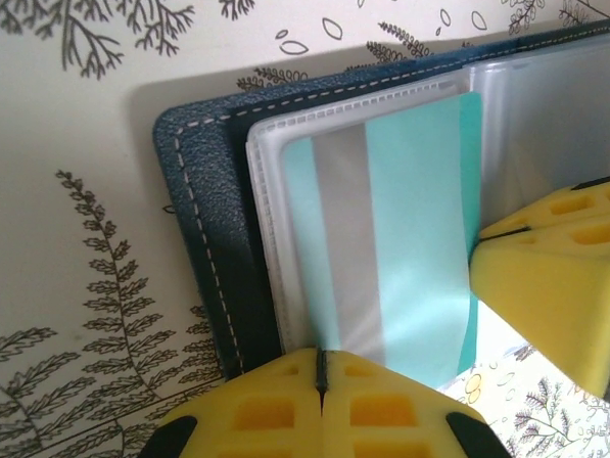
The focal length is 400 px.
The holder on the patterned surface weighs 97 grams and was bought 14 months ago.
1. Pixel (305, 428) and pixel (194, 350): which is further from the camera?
That would be pixel (194, 350).
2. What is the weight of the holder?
The holder weighs 97 grams.
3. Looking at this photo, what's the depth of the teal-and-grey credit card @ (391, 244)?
I'd estimate 94 millimetres.
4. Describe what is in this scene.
An open dark blue holder with light stitching and clear plastic sleeves lies on a white surface printed with ferns and leaves. A teal card with a grey stripe sits in one of the sleeves. Yellow gripper fingers reach in from the bottom and the right.
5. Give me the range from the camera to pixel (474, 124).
About 98 millimetres.
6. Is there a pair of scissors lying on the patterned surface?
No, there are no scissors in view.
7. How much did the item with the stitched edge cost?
I can't tell its price from the photo.
